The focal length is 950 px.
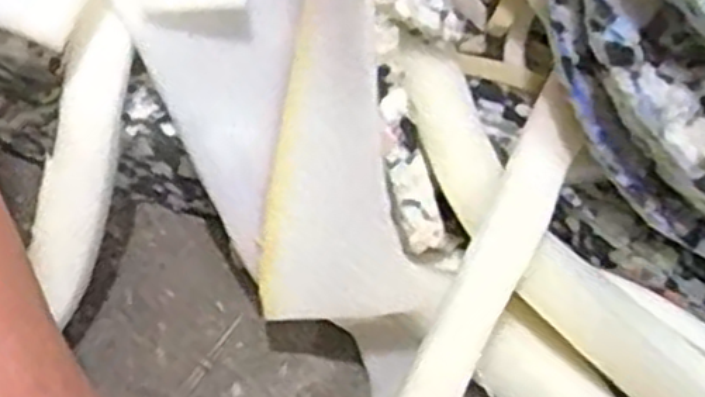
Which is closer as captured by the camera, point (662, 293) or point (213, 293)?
point (662, 293)

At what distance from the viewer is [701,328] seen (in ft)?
1.483

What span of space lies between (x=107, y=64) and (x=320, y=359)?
18.6 centimetres

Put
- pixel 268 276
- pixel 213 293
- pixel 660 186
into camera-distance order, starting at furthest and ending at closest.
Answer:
pixel 213 293 > pixel 268 276 > pixel 660 186

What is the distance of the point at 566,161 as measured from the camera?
18.19 inches

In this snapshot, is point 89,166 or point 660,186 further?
point 89,166

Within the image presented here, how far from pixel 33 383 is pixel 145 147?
0.200m

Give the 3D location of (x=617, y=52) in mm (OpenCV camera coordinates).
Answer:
(107, -59, 393)

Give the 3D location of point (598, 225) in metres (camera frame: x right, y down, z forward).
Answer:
(0.120, 0.013, 0.469)

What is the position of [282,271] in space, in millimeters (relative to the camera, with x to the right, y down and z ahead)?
(-34, 35, 459)

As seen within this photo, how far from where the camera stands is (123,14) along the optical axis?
0.462 metres

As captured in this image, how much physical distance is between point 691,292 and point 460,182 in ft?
0.389

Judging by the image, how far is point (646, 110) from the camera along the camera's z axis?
394 mm

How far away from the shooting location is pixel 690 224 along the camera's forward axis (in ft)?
1.381

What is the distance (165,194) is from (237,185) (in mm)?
71

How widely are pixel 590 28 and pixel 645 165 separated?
2.58 inches

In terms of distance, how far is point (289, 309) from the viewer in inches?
18.09

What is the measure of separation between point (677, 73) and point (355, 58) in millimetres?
145

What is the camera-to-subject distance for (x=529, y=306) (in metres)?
0.459

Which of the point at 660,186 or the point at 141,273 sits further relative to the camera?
the point at 141,273

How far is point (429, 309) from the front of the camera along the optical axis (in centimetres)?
46.2

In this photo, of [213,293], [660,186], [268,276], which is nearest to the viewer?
[660,186]

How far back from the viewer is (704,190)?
1.278 ft
